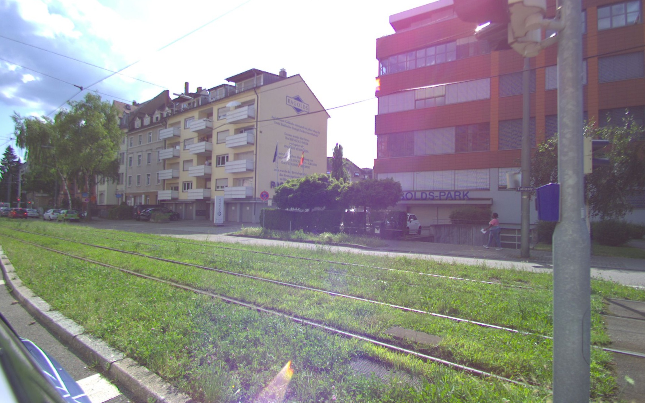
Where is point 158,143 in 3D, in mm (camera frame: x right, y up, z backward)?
(-23872, 8301, -50217)

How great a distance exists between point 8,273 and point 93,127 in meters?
39.6

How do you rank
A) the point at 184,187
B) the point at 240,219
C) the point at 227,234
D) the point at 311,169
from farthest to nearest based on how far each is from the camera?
1. the point at 184,187
2. the point at 311,169
3. the point at 240,219
4. the point at 227,234

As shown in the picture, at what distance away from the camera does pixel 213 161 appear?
41352 mm

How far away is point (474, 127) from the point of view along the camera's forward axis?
3190cm

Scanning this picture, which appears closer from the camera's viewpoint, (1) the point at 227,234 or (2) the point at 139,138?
(1) the point at 227,234

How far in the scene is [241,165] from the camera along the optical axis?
36.1m

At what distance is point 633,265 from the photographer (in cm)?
1138

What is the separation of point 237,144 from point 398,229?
2309 cm

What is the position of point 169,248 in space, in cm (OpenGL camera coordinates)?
(-523, -164, -1181)

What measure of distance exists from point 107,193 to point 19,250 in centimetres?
5472

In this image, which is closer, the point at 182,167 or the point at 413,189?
the point at 413,189

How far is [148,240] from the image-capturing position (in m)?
15.4

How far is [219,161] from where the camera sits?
140ft

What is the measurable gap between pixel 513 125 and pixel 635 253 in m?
18.4

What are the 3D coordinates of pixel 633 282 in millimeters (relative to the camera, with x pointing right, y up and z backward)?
(7413, -1877, -7873)

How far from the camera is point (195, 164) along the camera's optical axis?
144 ft

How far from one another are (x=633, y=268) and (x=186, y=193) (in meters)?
43.9

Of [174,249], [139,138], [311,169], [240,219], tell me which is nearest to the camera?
[174,249]

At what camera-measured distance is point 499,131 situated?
30835 millimetres

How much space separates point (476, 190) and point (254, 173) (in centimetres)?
2246

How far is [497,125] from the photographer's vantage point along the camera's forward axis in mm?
30811

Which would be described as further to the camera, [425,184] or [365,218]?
[425,184]
